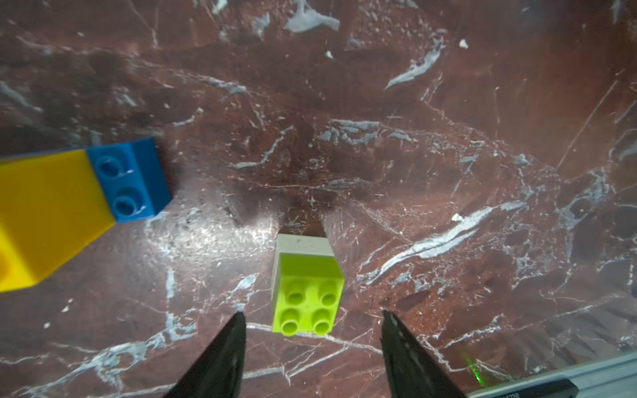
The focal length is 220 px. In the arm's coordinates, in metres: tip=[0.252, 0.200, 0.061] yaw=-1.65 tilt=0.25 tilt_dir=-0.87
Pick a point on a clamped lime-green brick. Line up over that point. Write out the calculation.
Clamped lime-green brick: pixel (308, 277)
Where the gripper would land: (310, 298)
Error right in the image: about -0.001 m
Error up in the image: about 0.010 m
Image right, in the arm's axes = (cos(yaw), sin(yaw)) = (cos(-1.65), sin(-1.65)) = (-0.079, -0.997)
Image up, in the arm's axes = (-sin(yaw), cos(yaw)) = (0.997, -0.079)
Move = error right * image right + error up * image up = -0.001 * (-0.079, -0.997) + 0.010 * (0.997, -0.079) = (0.010, 0.000) m
Target = tip + move = (0.252, 0.200) + (0.010, 0.000) = (0.262, 0.200) m
Length of the move = sqrt(0.010^2 + 0.000^2) = 0.010 m
Lined up before moving (within 0.02 m)? 0.010 < 0.02, so yes
